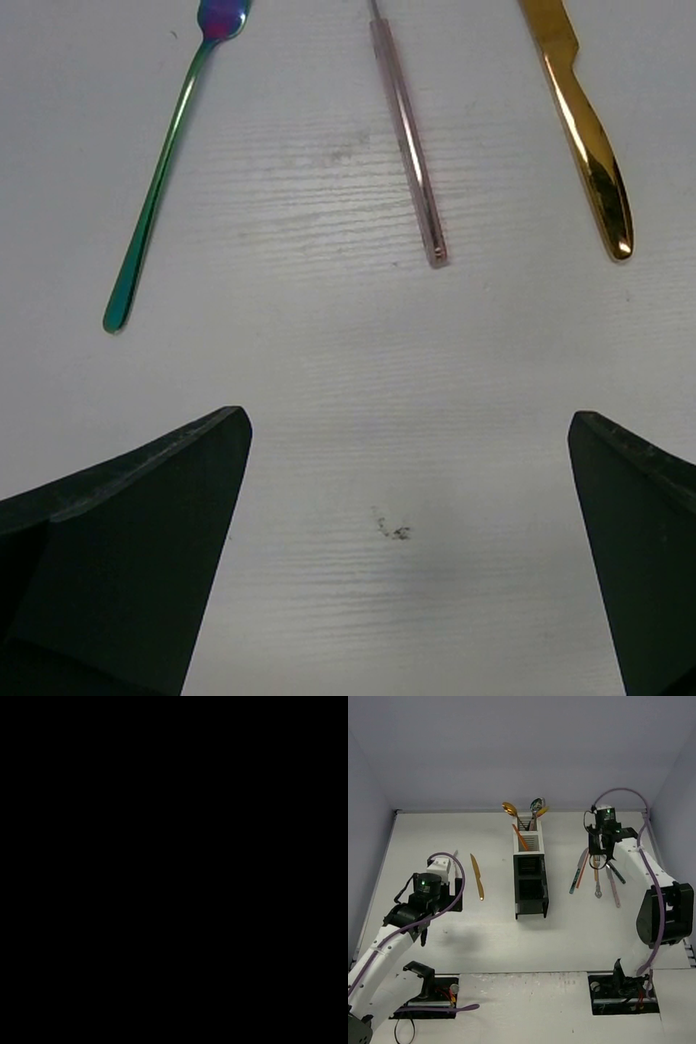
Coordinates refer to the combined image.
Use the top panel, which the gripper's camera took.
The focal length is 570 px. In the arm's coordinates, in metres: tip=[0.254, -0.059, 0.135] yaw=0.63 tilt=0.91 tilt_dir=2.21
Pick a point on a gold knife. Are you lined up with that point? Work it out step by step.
Gold knife: at (587, 161)
Spot straight below the gripper: (419, 400)
Gap right in the picture ≈ 0.078 m
Gap up in the picture ≈ 0.112 m
Picture right, in the arm's axes = (cos(yaw), sin(yaw)) = (cos(0.63), sin(0.63)) = (0.808, 0.589)
Picture up, in the arm's axes = (-sin(yaw), cos(yaw)) = (-0.589, 0.808)
Move = gap right · picture right + gap up · picture up = 0.078 · (0.808, 0.589) + 0.112 · (-0.589, 0.808) = (-0.003, 0.136) m
Goal = tip + move = (0.254, -0.059) + (-0.003, 0.136) = (0.251, 0.077) m
Distance to move = √((-0.003)² + 0.136²) = 0.136 m
Lined up (within 0.02 m)? 0.136 ≥ 0.02, so no
